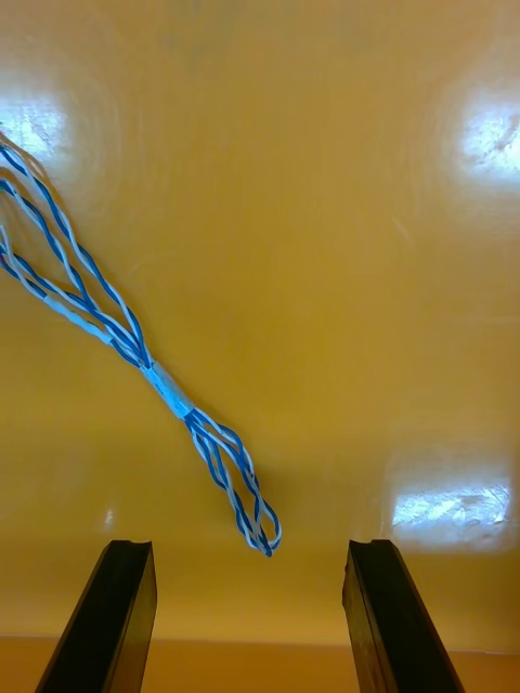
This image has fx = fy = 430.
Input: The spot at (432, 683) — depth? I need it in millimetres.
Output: 67 millimetres
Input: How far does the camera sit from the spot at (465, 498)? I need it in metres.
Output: 0.142 metres
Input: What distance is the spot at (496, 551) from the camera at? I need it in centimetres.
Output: 14.9 centimetres
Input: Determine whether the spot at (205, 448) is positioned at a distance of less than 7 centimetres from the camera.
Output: no
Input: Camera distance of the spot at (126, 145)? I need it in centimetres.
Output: 11.0 centimetres
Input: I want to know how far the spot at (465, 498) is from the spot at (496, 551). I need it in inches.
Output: 1.1 inches
